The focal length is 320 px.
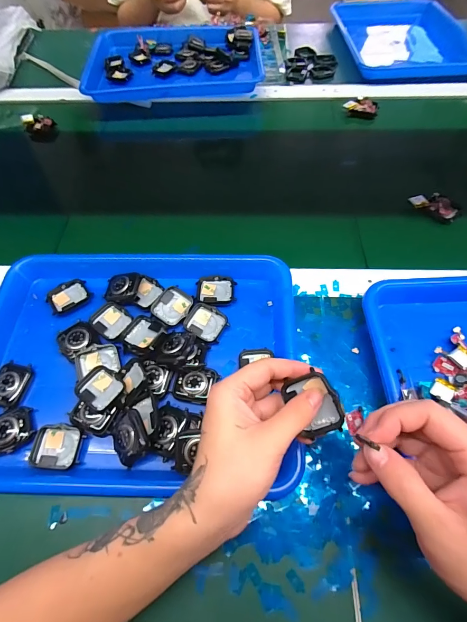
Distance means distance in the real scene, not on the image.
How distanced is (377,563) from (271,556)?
87 mm

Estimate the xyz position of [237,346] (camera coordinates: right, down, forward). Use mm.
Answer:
(4, 38, 355)

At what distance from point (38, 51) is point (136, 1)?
268 mm

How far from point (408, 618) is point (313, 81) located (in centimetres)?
77.8

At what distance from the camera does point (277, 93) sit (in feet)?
1.99

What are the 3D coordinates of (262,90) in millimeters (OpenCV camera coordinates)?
(55, -411, 605)

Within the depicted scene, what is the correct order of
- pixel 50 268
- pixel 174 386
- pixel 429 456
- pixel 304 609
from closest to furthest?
pixel 429 456 → pixel 304 609 → pixel 174 386 → pixel 50 268

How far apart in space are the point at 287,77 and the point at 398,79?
0.21 meters

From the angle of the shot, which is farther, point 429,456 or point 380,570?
point 380,570

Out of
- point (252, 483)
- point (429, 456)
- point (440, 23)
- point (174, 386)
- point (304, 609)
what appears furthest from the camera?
point (440, 23)

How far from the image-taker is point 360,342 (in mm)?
357

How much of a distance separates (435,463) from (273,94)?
2.108 feet

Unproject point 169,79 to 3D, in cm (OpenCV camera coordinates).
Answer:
(-11.7, -42.6, 59.8)

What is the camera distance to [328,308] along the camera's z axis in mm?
381

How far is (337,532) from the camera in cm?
27.8

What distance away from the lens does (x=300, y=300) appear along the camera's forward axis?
385 millimetres

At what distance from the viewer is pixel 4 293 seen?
0.37 m

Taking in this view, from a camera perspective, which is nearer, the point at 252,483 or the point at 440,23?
the point at 252,483

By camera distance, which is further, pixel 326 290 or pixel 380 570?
pixel 326 290

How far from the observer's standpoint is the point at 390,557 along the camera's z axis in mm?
266

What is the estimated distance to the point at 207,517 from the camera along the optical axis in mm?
199

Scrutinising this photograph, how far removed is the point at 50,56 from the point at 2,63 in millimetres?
244

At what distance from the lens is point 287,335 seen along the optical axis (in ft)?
1.10
